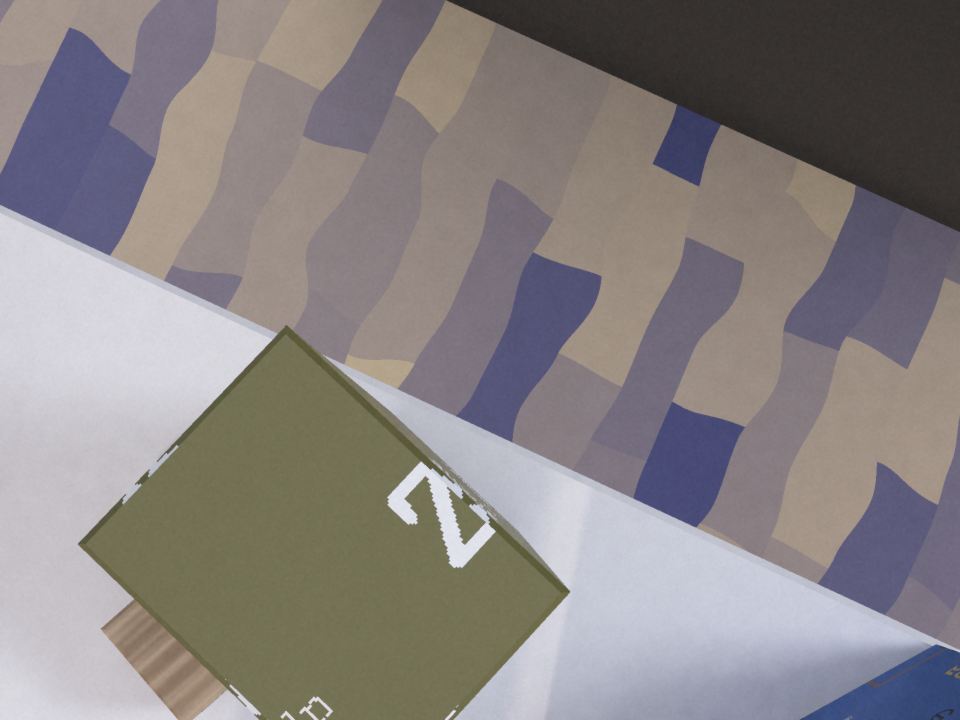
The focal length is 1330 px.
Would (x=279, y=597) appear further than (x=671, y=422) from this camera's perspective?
No

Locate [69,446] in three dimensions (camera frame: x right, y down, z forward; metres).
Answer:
(-0.104, 0.022, 0.335)

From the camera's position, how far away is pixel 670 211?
1.10 metres

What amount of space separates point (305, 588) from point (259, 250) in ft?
3.19

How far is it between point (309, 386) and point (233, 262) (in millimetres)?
969

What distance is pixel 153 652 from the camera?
0.30m

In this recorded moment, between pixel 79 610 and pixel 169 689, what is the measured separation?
4.4cm

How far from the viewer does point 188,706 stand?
0.30 metres

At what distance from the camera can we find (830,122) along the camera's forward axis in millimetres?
996

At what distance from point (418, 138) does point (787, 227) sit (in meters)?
0.32

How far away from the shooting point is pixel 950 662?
310 mm

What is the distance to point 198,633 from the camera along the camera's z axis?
146 millimetres

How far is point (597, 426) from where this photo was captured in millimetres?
1084

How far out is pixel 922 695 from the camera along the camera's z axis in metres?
0.30

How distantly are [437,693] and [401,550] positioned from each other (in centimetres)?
1.6

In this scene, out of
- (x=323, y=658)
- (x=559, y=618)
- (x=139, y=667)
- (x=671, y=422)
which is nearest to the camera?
(x=323, y=658)

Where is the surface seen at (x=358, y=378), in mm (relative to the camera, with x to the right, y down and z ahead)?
(-31, 5, 337)

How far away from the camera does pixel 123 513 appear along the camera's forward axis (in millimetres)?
147

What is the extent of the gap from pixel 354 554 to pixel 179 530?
2.0 centimetres

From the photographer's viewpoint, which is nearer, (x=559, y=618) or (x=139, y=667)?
(x=139, y=667)

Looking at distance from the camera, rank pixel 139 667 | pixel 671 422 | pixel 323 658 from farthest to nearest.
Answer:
1. pixel 671 422
2. pixel 139 667
3. pixel 323 658

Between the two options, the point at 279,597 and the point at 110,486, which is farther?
the point at 110,486

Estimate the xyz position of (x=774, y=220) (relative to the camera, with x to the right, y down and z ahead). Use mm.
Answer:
(244, -116, 1100)
